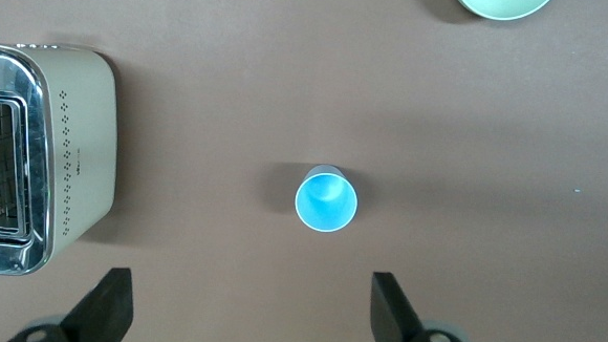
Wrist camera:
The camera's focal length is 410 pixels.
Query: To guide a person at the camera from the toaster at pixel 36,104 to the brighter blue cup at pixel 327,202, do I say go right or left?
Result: right
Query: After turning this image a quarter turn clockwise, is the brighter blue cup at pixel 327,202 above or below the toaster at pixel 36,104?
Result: below
